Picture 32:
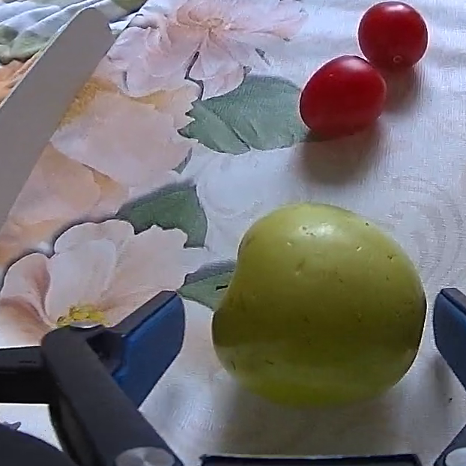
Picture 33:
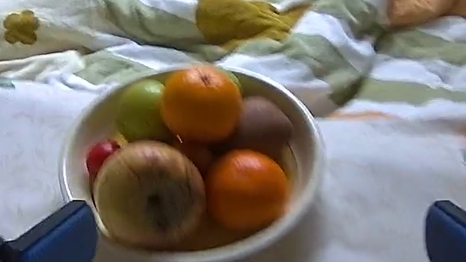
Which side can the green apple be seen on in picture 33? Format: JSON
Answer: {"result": "left"}
